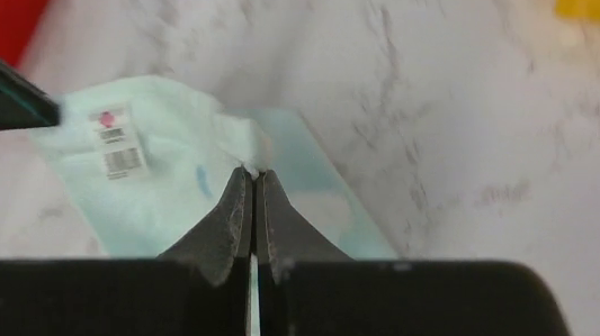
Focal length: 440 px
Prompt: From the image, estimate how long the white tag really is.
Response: 4.3 cm

